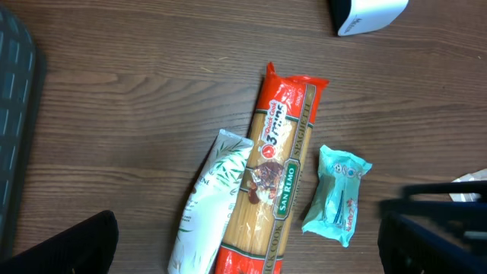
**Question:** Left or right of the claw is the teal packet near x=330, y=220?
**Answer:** right

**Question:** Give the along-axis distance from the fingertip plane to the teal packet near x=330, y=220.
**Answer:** around 16.2 cm

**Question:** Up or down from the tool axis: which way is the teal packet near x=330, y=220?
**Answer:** down

